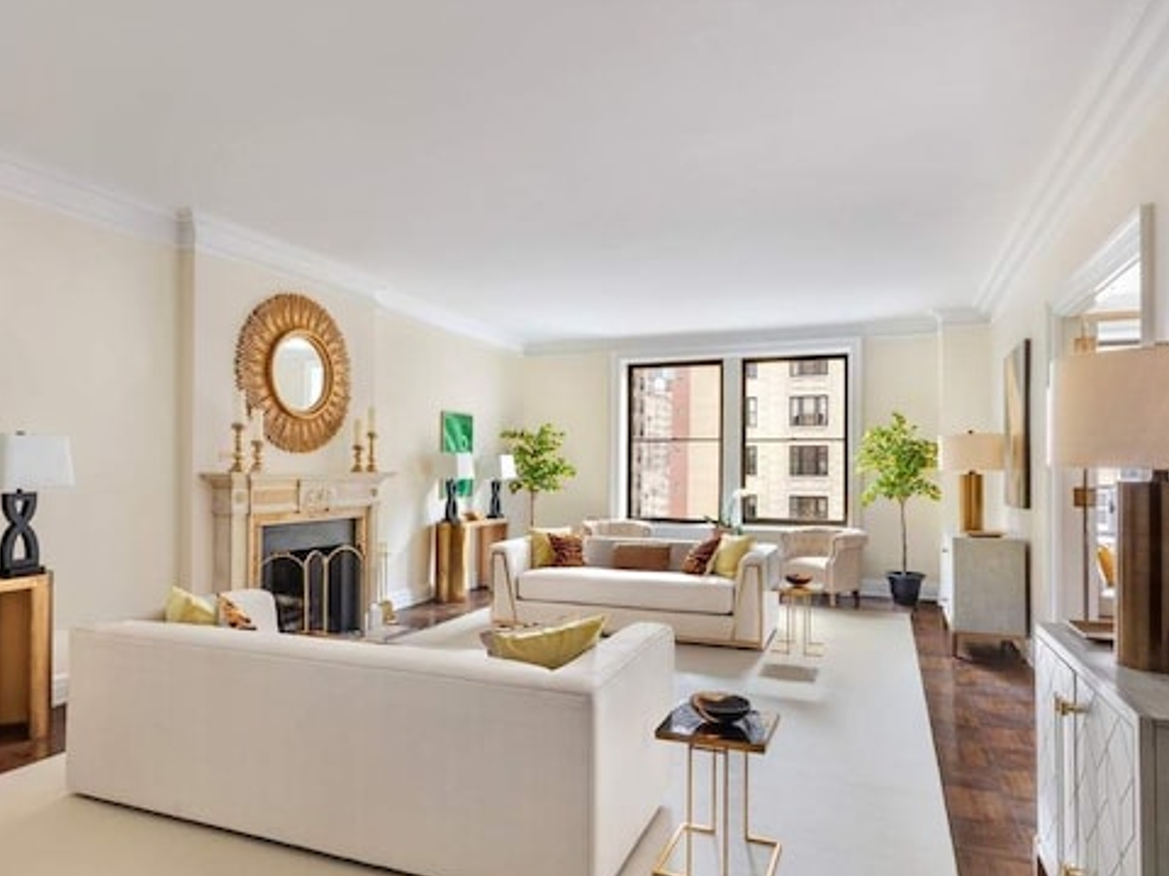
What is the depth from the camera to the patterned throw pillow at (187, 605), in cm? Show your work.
Edges: (165, 604), (217, 621)
Physical size across the view ≈ 20.6 cm
Apparent size = √((217 − 165)² + (621 − 604)²) = 55 px
Focal length ≈ 780 px
Depth = focal length × physical size / apparent size = 780 × 20.6 / 55 = 292.1 cm
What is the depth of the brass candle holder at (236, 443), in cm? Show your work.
Edges: (238, 420), (236, 472)
Physical size across the view ≈ 32.6 cm
Apparent size = √((238 − 236)² + (472 − 420)²) = 52 px
Depth = focal length × physical size / apparent size = 780 × 32.6 / 52 = 489.0 cm
